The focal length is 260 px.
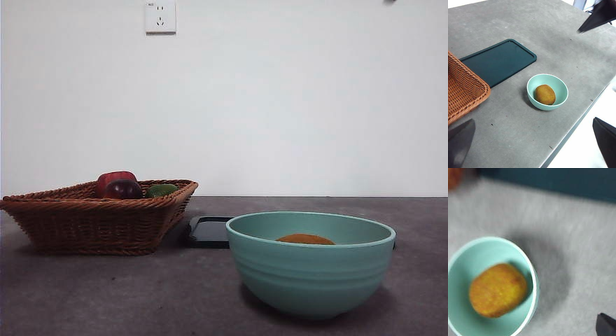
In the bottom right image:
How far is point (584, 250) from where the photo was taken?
317 mm

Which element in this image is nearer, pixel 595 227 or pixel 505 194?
pixel 595 227

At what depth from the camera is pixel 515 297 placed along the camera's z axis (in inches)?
11.75

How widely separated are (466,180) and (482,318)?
0.691ft

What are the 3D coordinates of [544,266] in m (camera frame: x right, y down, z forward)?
(0.015, 0.017, 0.330)

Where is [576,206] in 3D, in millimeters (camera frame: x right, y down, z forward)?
(53, -55, 332)

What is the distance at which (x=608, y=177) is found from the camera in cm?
32.3

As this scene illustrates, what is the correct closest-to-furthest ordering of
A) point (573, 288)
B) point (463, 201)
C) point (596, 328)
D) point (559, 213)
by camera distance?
point (596, 328) < point (573, 288) < point (559, 213) < point (463, 201)

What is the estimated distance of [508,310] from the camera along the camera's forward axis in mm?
307

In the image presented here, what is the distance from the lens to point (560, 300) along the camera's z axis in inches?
12.38

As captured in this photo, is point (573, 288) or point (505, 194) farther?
point (505, 194)

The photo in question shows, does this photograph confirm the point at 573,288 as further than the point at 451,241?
No

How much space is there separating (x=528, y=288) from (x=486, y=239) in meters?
0.08

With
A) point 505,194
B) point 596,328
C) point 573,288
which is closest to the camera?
point 596,328

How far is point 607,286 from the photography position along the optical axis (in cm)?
30.0

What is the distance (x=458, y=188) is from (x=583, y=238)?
8.23 inches

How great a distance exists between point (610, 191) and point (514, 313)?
0.593 feet

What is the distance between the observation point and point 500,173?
14.89 inches

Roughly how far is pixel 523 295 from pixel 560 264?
0.194 ft

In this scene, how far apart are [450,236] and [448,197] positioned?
6.5 cm

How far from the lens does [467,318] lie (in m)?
0.31

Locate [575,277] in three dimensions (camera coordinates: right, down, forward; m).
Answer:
(0.050, 0.029, 0.314)

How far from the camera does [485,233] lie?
369 mm
